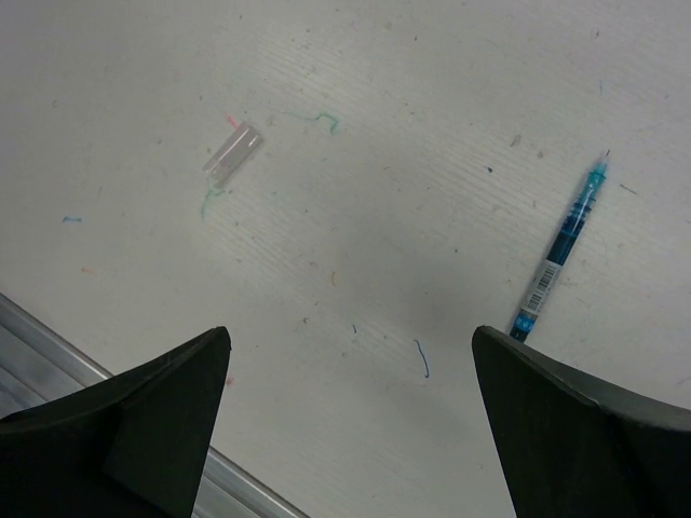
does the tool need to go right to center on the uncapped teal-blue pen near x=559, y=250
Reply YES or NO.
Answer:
YES
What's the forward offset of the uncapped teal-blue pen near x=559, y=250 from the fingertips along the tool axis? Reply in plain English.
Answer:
The forward offset of the uncapped teal-blue pen near x=559, y=250 from the gripper's fingertips along the gripper's pointing direction is 67 mm.
